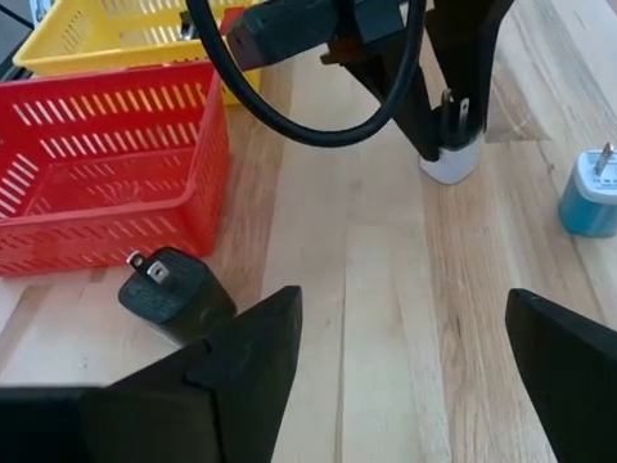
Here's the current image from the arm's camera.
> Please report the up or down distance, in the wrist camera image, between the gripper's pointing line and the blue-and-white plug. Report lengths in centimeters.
0.9 cm up
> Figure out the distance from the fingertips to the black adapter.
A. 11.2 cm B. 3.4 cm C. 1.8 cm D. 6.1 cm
A.
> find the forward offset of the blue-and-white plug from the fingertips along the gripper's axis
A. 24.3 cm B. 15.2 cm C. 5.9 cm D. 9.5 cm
D.
